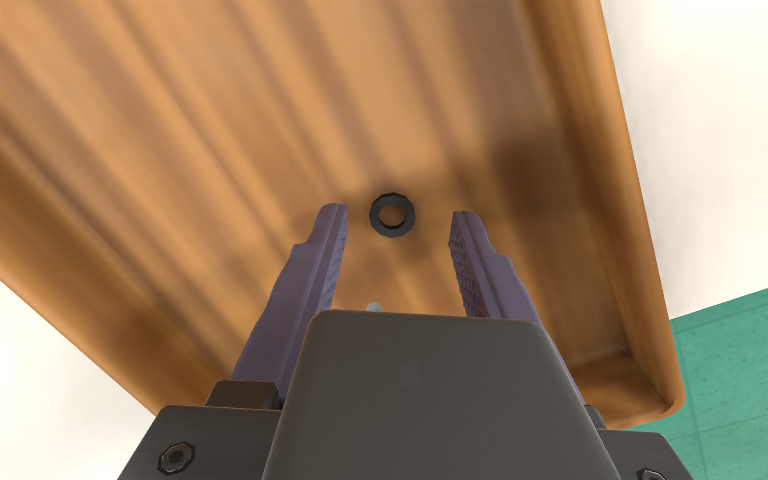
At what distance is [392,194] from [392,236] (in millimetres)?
21

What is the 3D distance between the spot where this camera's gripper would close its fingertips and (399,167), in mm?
27

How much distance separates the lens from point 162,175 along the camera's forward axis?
178 mm

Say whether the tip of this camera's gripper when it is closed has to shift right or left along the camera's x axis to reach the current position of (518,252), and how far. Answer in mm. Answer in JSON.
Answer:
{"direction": "right", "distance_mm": 61}

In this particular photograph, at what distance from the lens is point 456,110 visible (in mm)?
162

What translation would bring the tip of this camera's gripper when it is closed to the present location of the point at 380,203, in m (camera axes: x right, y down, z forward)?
(-0.008, -0.010, 0.009)

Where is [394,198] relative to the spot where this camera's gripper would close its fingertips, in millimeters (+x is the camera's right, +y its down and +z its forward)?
(-2, -12, 8)

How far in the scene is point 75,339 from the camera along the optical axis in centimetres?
17.0

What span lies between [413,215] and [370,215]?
0.066 ft

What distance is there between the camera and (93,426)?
10.86 inches

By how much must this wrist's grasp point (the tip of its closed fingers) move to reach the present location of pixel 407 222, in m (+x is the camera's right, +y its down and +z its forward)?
(0.005, -0.002, 0.013)

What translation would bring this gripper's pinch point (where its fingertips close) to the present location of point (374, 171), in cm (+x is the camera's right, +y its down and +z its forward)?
(-1.1, -2.4, 0.6)

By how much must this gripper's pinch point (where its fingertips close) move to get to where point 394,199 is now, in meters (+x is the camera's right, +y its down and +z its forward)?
(-0.002, -0.012, 0.008)

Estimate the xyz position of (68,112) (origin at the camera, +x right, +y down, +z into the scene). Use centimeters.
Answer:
(-13.6, -5.5, 16.6)

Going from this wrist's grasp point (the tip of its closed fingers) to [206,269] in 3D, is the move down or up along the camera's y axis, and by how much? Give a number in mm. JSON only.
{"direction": "down", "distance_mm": 22}

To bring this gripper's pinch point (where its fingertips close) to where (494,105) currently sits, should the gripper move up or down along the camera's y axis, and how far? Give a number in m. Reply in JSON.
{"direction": "up", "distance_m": 0.049}

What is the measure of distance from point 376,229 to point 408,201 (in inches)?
0.81

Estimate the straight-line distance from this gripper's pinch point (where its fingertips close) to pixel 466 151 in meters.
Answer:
0.044

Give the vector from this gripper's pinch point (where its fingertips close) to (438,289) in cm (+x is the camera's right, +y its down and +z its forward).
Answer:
(2.2, 3.3, 3.6)

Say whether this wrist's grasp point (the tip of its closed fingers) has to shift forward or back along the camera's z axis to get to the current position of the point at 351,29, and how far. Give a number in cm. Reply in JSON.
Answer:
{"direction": "back", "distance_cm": 2.0}
